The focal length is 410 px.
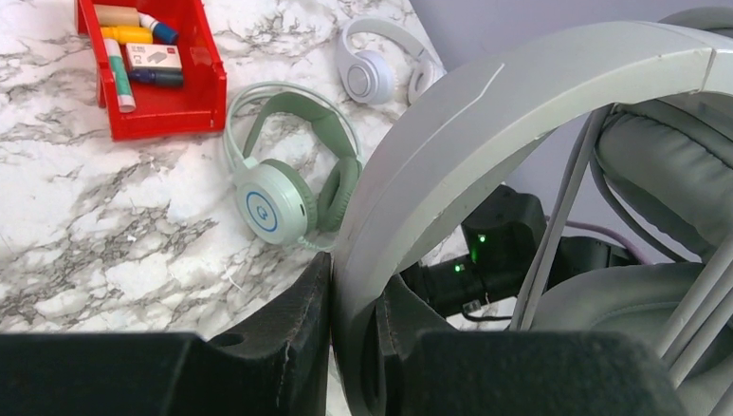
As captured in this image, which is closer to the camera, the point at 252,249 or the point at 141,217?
the point at 141,217

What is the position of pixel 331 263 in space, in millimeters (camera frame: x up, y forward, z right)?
(-17, 126, -11)

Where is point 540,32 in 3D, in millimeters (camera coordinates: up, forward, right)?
(305, 706, 305)

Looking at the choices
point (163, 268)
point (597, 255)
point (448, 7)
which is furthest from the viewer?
point (448, 7)

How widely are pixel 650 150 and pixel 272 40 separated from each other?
584 mm

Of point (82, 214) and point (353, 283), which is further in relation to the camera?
point (82, 214)

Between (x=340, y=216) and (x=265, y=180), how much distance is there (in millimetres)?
104

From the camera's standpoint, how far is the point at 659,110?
0.417ft

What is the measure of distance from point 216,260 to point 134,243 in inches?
3.44

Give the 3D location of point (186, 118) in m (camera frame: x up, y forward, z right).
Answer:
(0.101, 0.464, -0.203)

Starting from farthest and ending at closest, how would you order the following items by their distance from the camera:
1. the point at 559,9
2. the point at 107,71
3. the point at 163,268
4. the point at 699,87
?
the point at 559,9 → the point at 163,268 → the point at 107,71 → the point at 699,87

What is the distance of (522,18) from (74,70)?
68.0 centimetres

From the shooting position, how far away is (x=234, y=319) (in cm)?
47.6

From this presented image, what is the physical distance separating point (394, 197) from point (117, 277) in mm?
428

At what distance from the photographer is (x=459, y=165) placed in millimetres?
86

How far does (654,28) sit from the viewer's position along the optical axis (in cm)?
8.7

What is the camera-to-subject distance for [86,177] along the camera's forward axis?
17.05 inches

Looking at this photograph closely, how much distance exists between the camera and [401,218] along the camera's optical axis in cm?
9.2

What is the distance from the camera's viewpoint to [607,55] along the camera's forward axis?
84 mm

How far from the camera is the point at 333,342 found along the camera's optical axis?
4.53 inches

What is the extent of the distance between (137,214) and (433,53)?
62.6 centimetres

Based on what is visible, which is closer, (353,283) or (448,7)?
(353,283)

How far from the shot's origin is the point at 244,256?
1.644ft
